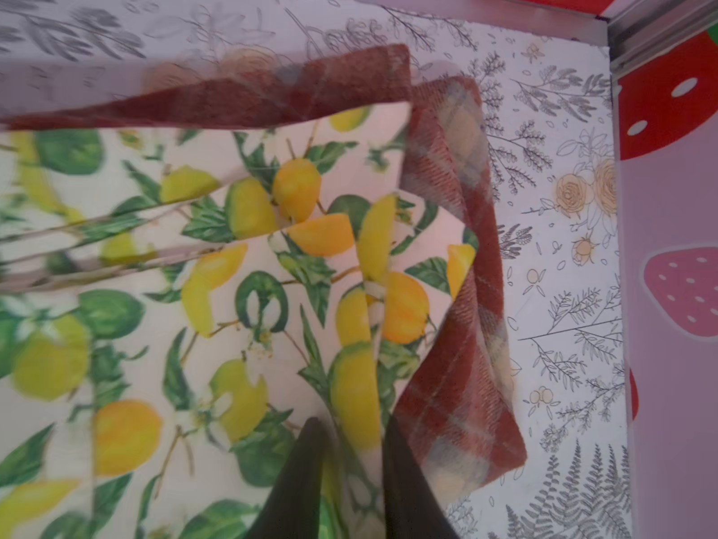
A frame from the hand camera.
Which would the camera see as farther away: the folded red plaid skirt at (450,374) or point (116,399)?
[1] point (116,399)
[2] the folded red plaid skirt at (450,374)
2
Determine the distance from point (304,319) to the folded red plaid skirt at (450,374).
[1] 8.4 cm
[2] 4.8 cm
1
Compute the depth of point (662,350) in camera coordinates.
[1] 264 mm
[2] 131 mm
1
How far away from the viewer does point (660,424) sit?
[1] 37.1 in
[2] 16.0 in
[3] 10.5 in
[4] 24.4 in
3
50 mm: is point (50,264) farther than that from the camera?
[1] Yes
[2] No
1
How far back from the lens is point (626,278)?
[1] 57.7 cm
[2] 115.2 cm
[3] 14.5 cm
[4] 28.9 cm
4
